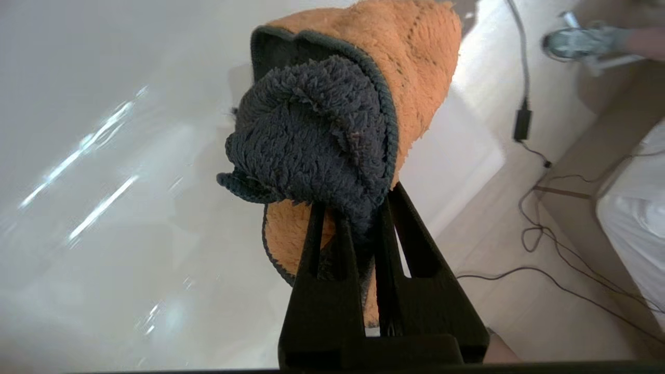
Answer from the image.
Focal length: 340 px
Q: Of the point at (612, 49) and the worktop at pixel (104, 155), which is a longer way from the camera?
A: The point at (612, 49).
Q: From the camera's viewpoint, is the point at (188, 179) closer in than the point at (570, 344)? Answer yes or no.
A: Yes.
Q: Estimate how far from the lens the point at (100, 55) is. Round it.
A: 23 cm.
